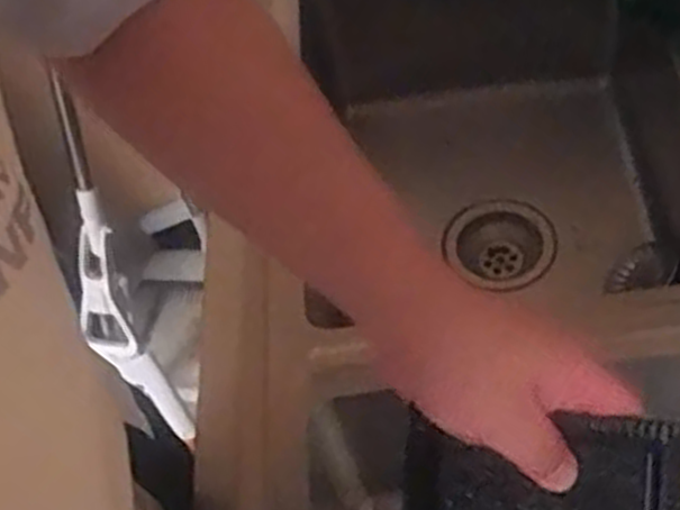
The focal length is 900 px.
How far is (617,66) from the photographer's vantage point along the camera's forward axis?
3.905 feet

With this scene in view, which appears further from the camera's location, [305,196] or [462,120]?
[462,120]

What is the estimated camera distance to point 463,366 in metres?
0.414

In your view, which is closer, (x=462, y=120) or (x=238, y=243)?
(x=238, y=243)

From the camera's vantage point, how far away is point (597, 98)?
3.850ft

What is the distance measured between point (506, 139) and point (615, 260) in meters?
0.260

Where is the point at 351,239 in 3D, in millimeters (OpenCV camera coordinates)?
(7, -7, 445)

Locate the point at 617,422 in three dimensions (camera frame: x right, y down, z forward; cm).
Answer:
(13.4, 8.1, 41.8)

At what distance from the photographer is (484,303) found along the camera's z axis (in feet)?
1.384

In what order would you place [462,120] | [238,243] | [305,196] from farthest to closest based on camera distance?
[462,120] → [238,243] → [305,196]

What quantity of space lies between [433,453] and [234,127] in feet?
0.626

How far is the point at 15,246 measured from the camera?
0.316 meters

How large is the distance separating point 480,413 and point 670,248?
23.28 inches

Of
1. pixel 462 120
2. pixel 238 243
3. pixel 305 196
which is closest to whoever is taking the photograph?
pixel 305 196

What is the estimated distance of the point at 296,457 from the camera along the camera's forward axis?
1.942ft

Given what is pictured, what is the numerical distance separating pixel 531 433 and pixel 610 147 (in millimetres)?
721

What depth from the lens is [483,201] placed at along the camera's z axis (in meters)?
1.091

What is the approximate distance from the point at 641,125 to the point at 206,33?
882 mm

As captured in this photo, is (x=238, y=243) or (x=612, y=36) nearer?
(x=238, y=243)

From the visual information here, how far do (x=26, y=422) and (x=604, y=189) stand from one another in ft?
2.696

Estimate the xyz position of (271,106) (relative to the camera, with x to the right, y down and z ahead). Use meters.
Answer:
(-0.032, -0.074, 0.459)

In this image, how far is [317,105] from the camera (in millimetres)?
455

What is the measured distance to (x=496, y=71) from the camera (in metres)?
1.233
